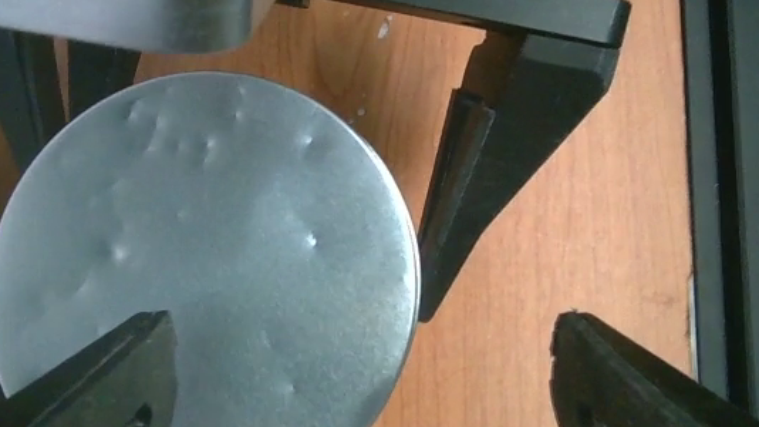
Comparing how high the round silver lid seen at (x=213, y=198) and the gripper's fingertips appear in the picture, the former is higher.
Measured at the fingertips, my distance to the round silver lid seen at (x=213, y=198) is 4.0 cm.
